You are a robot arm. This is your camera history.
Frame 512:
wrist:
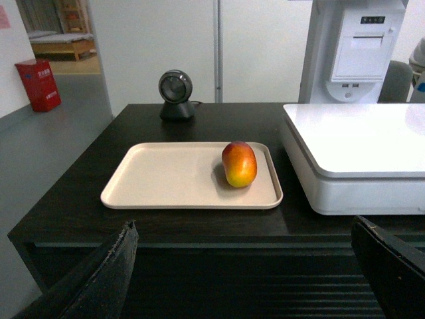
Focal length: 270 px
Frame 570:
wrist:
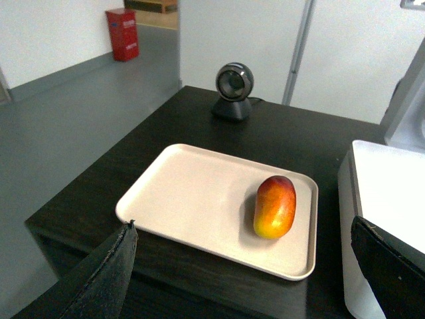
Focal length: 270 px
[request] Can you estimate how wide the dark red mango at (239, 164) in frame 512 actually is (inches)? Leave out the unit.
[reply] 2
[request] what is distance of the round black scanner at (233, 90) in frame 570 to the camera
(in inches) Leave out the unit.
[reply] 25
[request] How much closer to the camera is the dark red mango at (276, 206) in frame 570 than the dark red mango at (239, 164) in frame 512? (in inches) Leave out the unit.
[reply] 3
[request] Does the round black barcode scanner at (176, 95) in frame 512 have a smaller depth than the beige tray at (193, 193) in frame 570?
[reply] no
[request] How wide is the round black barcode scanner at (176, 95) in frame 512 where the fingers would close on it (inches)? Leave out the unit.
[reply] 3
